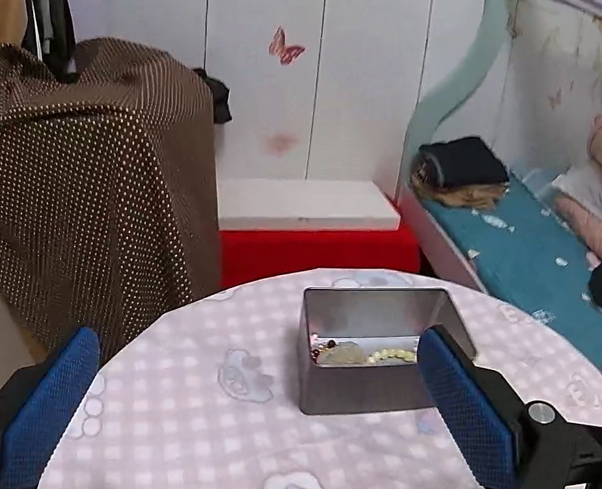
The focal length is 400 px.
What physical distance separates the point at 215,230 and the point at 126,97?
1.770 ft

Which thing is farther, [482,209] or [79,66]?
[482,209]

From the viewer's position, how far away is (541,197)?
1.432m

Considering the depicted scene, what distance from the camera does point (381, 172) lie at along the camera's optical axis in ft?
5.080

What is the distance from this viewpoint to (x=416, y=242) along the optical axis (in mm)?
1318

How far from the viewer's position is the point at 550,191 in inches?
53.86

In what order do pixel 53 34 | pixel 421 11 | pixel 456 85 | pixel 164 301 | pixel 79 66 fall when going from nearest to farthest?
1. pixel 164 301
2. pixel 53 34
3. pixel 79 66
4. pixel 421 11
5. pixel 456 85

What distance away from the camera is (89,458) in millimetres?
252

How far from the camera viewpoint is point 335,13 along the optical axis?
119.9cm

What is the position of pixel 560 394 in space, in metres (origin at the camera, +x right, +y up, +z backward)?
(0.279, -0.163, -0.339)

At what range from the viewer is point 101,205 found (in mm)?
646

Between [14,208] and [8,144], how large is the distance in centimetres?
13.4

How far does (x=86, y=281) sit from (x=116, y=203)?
207 millimetres

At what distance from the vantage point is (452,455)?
28.9cm

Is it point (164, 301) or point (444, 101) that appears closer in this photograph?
point (164, 301)

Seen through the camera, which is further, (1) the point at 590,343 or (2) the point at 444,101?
(2) the point at 444,101

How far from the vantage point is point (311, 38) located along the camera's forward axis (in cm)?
123.9

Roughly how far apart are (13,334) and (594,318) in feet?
5.028

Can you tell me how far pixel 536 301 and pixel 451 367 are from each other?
3.342 ft

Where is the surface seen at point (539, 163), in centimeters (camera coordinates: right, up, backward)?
(112.6, 35.1, -160.1)

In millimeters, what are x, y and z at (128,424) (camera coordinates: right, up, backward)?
(-139, -154, -288)

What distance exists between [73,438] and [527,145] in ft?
6.100

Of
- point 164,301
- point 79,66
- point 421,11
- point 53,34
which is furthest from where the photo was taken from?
point 421,11
